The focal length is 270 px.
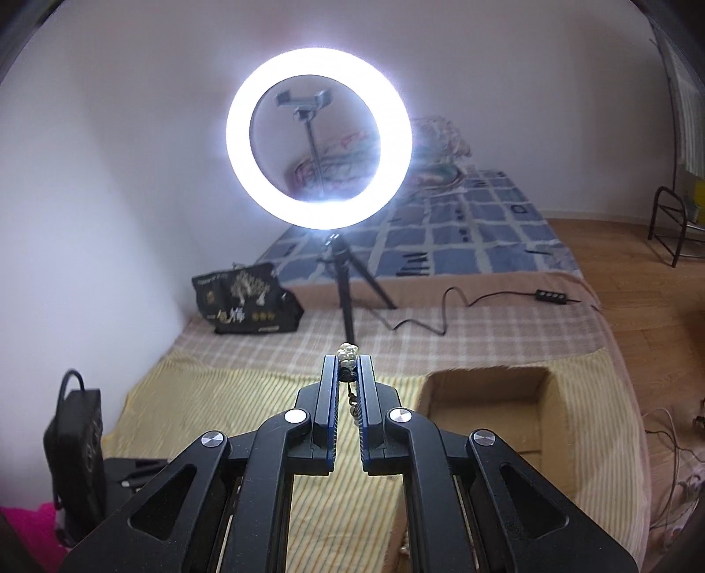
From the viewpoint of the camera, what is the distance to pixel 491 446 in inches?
2.36

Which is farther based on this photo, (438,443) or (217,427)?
(217,427)

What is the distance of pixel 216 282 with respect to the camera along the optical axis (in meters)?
0.54

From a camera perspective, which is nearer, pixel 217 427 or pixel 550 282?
pixel 217 427

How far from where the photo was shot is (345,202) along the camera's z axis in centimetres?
35.6

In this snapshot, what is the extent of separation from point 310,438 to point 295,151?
137.5 cm

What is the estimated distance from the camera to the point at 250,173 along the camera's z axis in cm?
36.0

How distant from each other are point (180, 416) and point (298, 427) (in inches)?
19.33

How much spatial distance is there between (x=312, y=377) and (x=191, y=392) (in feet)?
0.87

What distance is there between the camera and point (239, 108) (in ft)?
0.93

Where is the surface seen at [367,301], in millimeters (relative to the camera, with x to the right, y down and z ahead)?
(43, 18, 563)

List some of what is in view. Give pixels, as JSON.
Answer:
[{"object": "ring light", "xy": [320, 139]}]

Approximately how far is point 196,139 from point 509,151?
1496 millimetres

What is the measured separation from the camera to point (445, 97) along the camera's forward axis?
3.572 ft

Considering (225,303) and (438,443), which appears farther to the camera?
(225,303)

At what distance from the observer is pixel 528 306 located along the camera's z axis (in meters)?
0.42

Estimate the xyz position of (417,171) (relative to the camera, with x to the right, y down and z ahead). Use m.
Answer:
(0.283, -0.490, 0.989)

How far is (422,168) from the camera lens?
97.4 centimetres
